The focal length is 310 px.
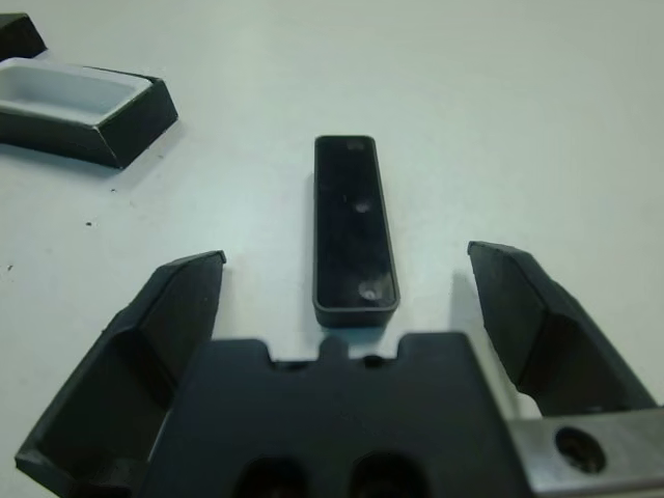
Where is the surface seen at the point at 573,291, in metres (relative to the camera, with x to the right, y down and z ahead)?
(0.091, 0.010, 0.120)

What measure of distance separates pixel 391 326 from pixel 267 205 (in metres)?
0.077

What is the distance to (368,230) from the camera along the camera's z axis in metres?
0.112

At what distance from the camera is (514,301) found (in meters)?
0.086

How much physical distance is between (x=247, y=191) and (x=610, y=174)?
0.188m

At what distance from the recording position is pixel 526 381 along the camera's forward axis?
81 mm

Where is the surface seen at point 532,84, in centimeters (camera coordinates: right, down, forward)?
(13.1, -12.6, 21.1)

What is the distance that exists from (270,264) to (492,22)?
31.0 centimetres

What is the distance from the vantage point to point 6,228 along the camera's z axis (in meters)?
0.126

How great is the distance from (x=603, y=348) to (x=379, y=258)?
0.062 m

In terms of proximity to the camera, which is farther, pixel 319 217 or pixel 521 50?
pixel 521 50

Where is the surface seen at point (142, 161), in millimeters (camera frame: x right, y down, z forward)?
(-99, -52, 152)

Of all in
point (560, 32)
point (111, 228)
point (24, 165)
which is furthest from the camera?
point (560, 32)

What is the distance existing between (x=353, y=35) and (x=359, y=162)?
0.180m

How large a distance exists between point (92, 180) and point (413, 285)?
0.155m

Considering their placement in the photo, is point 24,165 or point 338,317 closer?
point 338,317

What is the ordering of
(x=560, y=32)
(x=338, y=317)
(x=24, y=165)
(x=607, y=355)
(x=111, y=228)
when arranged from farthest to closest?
1. (x=560, y=32)
2. (x=24, y=165)
3. (x=111, y=228)
4. (x=338, y=317)
5. (x=607, y=355)

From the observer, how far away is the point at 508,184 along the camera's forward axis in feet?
0.504

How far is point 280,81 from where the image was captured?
0.201 meters

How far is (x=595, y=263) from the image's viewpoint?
0.421 ft

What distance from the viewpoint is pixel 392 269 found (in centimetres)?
10.4

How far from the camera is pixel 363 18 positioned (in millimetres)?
266

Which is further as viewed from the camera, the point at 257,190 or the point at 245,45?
the point at 245,45
